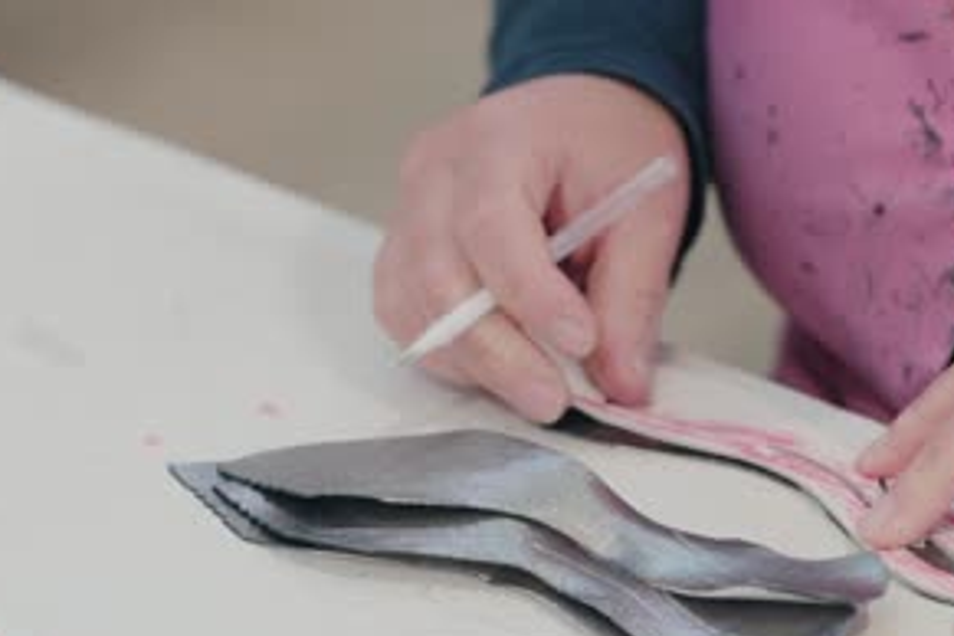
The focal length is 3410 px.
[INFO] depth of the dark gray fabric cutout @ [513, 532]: 89.3cm
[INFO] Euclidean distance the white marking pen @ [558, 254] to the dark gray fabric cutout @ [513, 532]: 15.2cm
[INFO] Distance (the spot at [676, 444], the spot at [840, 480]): 4.9cm
